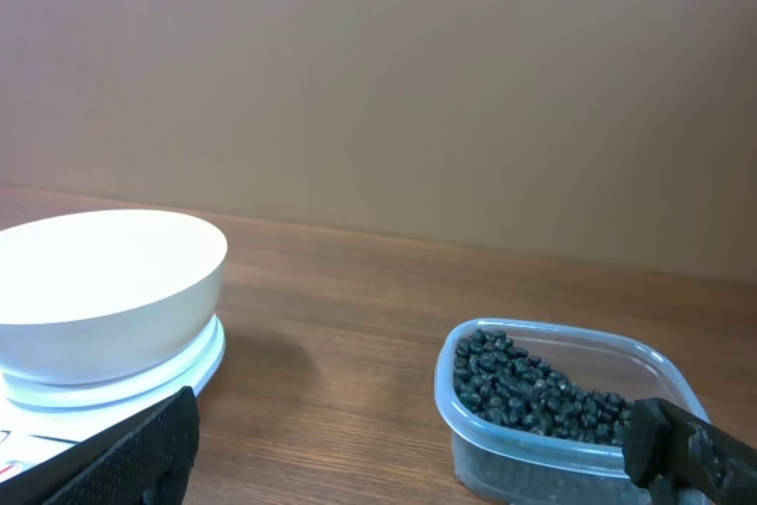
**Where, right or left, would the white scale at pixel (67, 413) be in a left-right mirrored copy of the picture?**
Right

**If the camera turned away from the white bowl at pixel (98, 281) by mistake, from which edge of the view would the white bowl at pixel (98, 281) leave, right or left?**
Left

